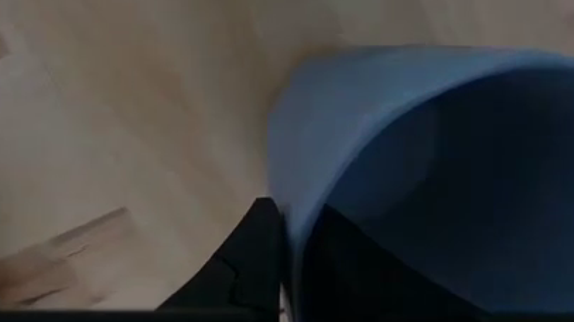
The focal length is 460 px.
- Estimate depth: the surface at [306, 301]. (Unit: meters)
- 0.09 meters
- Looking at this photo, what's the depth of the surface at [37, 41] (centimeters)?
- 17 centimeters
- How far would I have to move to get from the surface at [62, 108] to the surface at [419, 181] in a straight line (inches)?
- 7 inches
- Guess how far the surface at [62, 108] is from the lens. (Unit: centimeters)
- 21 centimeters
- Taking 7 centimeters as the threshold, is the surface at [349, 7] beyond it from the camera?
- yes
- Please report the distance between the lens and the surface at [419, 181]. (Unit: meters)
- 0.18 meters
